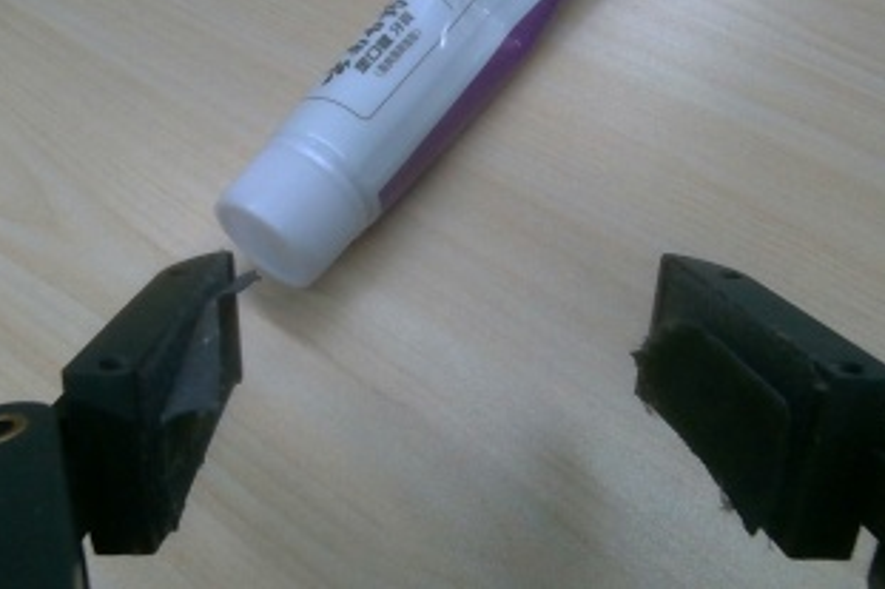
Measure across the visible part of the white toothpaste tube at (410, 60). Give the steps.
Physical size: about 3.2 cm
Endpoints: (372, 26), (472, 114)
Apparent size = sqrt((472 - 372)^2 + (114 - 26)^2) = 133 px
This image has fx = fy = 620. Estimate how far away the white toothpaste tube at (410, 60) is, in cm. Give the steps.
Depth = focal length * physical size / apparent size = 620 * 3.2 / 133 = 14.9 cm
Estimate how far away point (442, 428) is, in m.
0.128
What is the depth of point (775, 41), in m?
0.185
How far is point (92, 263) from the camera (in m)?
0.149
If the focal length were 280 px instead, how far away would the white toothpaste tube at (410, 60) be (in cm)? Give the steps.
Depth = focal length * physical size / apparent size = 280 * 3.2 / 133 = 6.7 cm
